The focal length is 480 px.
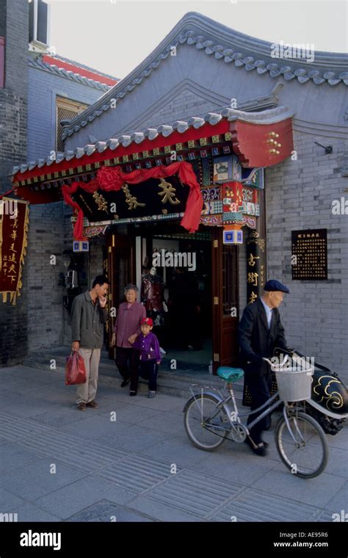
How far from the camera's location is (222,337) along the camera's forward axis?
7605mm

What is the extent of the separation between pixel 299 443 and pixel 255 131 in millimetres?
4088

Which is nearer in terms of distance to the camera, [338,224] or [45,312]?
[338,224]

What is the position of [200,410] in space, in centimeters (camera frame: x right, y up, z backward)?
(29, -144, -525)

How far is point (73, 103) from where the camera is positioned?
11.7 meters

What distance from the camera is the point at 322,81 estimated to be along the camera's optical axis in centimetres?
706

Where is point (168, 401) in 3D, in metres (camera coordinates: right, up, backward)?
(-0.08, -1.83, -7.14)

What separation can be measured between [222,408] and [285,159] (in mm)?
4182

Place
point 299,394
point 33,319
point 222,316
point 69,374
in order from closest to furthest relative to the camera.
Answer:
point 299,394
point 69,374
point 222,316
point 33,319

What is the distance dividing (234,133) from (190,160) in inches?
51.0

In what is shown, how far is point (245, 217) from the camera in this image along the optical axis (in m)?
7.28

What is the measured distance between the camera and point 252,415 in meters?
5.00

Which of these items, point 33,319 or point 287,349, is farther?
point 33,319

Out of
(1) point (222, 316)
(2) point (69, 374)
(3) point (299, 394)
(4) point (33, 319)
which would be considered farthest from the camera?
(4) point (33, 319)

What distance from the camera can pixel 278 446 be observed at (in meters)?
4.59

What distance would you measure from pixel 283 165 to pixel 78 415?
15.8ft

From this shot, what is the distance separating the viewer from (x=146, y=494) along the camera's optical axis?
14.1ft

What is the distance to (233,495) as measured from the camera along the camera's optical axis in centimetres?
424

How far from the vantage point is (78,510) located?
13.1 feet

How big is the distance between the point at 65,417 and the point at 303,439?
3.42 meters

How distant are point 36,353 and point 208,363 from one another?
4007 millimetres

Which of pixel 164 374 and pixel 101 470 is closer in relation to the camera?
pixel 101 470

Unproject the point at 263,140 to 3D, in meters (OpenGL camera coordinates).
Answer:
(1.25, 1.93, -6.70)
